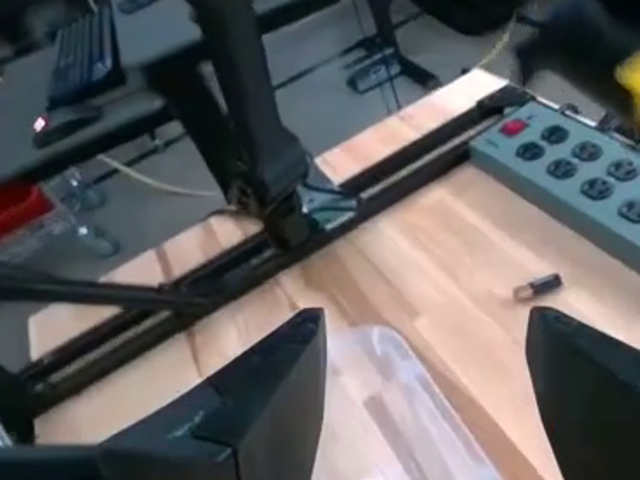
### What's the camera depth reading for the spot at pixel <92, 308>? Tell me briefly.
Roughly 776 millimetres from the viewpoint.

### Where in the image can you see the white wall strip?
This photo doesn't show any white wall strip.

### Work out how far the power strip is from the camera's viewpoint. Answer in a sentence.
I'd say 567 millimetres.

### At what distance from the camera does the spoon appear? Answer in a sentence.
This photo doesn't show any spoon.

